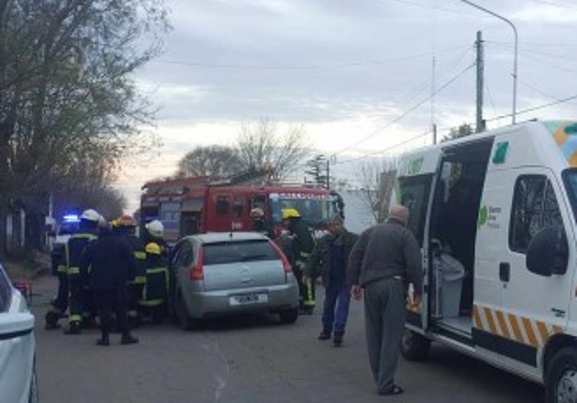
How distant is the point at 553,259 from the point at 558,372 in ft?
2.79

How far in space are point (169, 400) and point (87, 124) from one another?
19645 millimetres

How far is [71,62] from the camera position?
27.3 metres

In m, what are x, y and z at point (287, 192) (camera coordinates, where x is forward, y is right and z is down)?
(26.48, -0.02, -0.21)

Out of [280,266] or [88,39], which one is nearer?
[280,266]

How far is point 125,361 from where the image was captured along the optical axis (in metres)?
12.2

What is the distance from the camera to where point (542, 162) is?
26.9 ft

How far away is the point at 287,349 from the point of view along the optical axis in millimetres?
12902

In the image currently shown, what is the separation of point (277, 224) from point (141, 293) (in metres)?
9.20

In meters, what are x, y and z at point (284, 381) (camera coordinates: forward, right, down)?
(10.48, -0.05, 1.85)

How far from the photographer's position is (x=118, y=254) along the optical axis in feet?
43.3

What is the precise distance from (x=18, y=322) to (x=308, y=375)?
5.39 meters

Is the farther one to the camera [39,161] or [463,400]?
[39,161]

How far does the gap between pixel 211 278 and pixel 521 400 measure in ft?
21.4

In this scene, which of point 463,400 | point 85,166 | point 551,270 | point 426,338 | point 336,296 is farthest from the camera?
point 85,166

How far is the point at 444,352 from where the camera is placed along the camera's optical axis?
12.2 metres

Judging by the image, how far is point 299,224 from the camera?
17546 mm

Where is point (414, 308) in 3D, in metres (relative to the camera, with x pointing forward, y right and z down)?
(11.01, 1.37, 1.17)

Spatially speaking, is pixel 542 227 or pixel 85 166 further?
pixel 85 166

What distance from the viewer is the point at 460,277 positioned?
34.4 ft

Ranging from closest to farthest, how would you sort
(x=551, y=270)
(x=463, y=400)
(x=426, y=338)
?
(x=551, y=270) < (x=463, y=400) < (x=426, y=338)

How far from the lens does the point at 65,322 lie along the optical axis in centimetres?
1732

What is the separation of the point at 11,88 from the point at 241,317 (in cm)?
792
